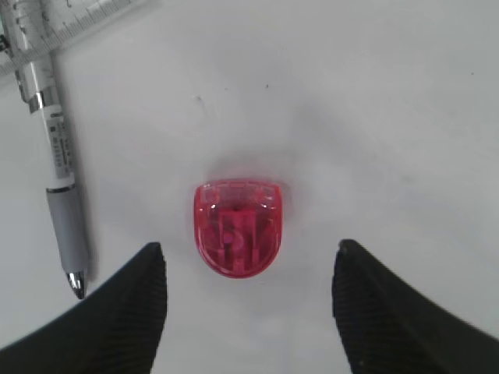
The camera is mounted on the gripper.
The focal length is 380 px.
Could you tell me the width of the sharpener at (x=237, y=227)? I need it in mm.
36 mm

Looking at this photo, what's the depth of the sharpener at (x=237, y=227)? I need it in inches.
6.2 in

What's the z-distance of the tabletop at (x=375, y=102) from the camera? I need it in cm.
15.7 cm

